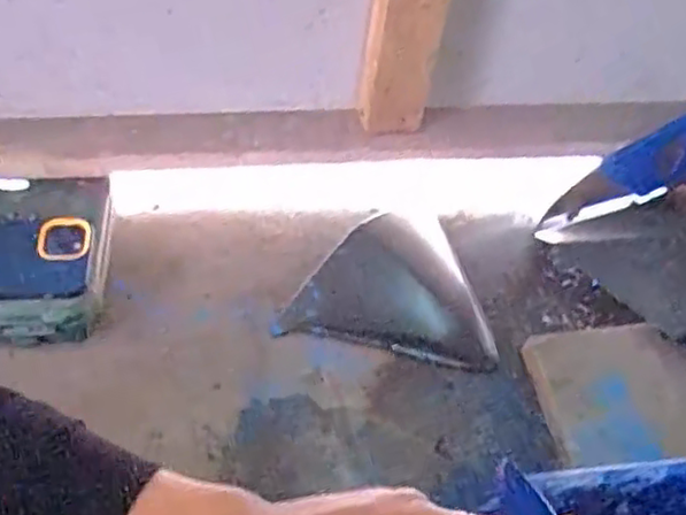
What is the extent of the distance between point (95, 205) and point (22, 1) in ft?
0.656

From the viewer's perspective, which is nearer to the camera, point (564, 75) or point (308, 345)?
point (308, 345)

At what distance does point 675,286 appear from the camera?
2.737 feet

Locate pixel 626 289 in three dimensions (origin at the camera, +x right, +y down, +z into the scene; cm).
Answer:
(31.3, 3.5, 84.6)

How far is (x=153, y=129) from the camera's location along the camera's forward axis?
0.747m

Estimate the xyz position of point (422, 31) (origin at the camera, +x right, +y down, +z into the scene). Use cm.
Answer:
(7.2, -20.5, 68.8)

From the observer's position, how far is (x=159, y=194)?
79.1 cm

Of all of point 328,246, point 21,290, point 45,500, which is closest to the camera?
point 45,500

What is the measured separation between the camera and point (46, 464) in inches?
14.20

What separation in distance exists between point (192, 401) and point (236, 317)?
0.097 meters

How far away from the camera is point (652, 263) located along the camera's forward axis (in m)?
0.834

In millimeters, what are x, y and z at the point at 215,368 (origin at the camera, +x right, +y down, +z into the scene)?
(-122, 106, 713)

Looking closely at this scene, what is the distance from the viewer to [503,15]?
2.440ft

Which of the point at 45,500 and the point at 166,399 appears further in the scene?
the point at 166,399

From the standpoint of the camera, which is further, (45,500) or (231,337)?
(231,337)

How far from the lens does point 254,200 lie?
0.827 metres

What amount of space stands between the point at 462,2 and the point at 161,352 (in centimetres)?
44.0

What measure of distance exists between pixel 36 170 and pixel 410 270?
38.2 cm

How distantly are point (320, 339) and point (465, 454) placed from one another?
17.1 centimetres

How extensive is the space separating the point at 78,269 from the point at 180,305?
0.113m

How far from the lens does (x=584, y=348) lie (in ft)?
2.412

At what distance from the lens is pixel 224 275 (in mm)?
778

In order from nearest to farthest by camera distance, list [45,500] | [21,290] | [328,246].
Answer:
[45,500], [21,290], [328,246]
